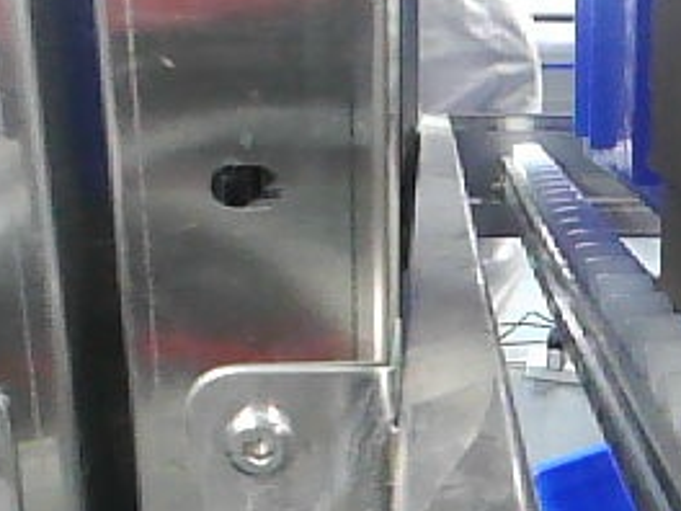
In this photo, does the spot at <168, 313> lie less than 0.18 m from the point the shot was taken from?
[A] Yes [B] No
[B] No
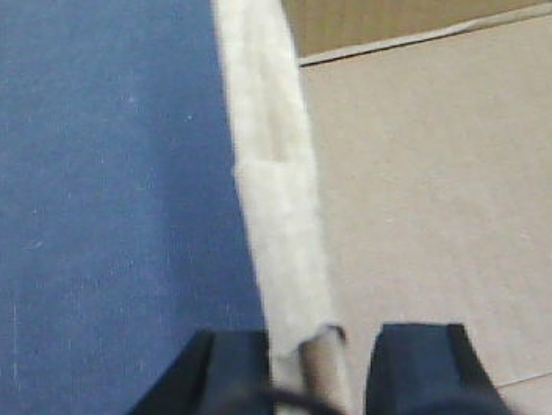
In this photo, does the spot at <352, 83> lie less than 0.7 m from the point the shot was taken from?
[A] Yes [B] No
[A] Yes
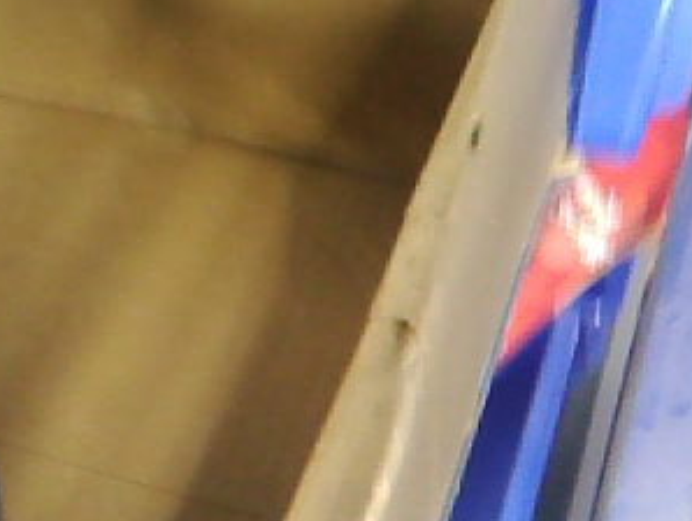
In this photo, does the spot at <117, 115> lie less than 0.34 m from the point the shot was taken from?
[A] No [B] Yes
[A] No
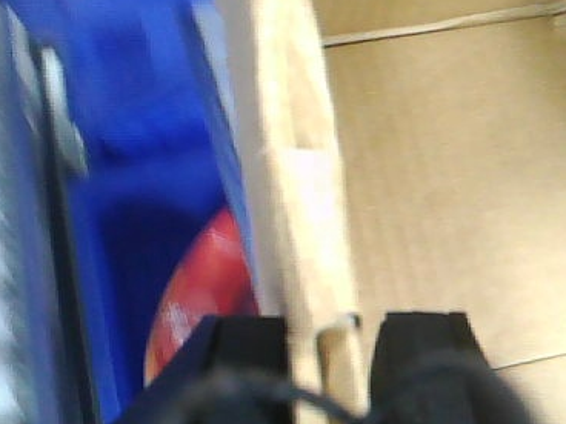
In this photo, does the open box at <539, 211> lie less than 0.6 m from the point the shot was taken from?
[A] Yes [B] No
[A] Yes
